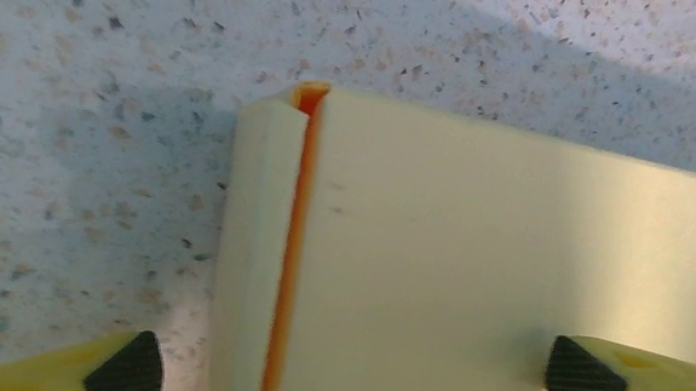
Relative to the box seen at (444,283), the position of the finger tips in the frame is lower.
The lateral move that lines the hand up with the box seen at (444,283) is 1.6 centimeters to the right.
